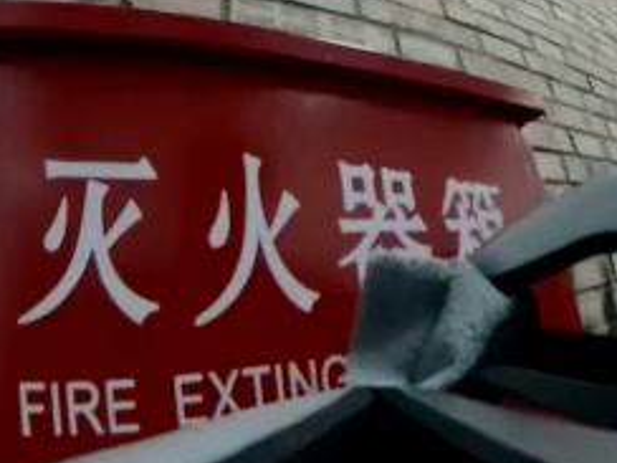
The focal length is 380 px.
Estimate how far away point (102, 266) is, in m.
0.118
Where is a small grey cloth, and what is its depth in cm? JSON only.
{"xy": [428, 317], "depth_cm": 12.6}
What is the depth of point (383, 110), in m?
0.200
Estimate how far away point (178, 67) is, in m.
0.155
